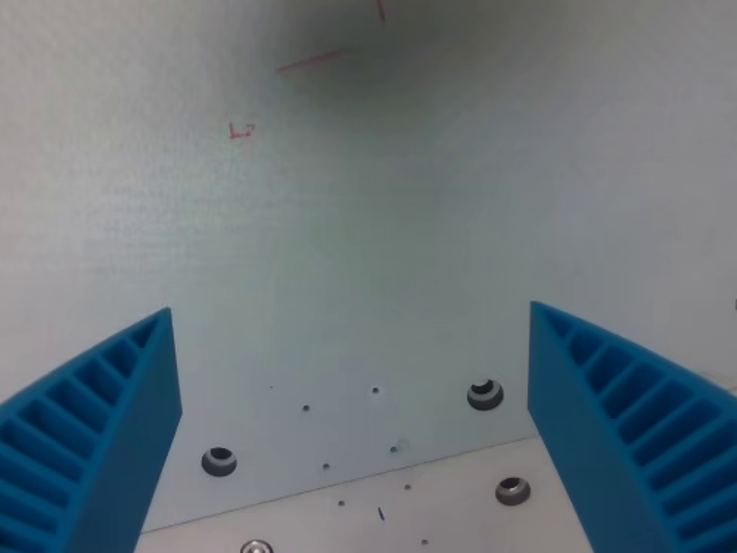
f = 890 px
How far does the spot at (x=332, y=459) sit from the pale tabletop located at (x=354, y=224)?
13.2 centimeters.
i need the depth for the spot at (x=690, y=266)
43.3 centimeters.
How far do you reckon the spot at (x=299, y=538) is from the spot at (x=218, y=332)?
13.2 centimeters.
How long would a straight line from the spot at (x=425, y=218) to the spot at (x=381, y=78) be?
6.9 centimeters.
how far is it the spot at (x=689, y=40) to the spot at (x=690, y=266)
10.7 centimeters.
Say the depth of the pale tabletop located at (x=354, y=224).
41.5 centimeters.
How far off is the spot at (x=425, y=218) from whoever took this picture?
41.6 centimeters.
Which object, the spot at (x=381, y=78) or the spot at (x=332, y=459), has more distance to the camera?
The spot at (x=332, y=459).
